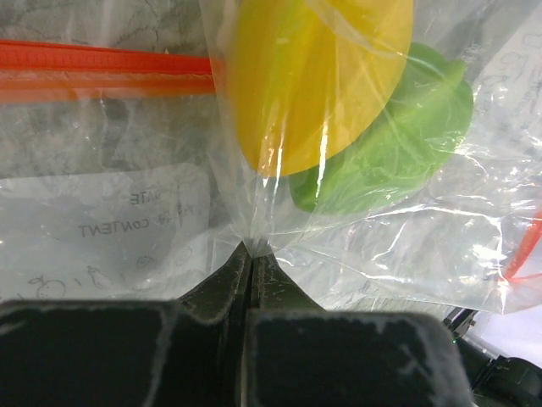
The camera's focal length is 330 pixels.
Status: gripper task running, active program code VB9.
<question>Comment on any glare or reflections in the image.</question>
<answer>Bright glare and white reflections show on the creased, shiny surfaces, especially on the right side.</answer>
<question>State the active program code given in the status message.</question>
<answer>The active program code is VB9.</answer>
<question>Taking 8in as the threshold, is the bag located at (x=111, y=204) beyond it from the camera? (yes/no)</question>
<answer>no</answer>
<question>Please tell me the depth of the spot at (x=454, y=315) as seen from the camera.</question>
<answer>roughly 21.8in</answer>
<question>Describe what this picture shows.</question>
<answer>A dark gripper is at a clear plastic bag with a yellow object and a green object showing through it, with red-orange strips and a white label with printed text nearby.</answer>
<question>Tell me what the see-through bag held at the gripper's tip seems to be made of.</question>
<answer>It seems to be made of thin, clear plastic.</answer>
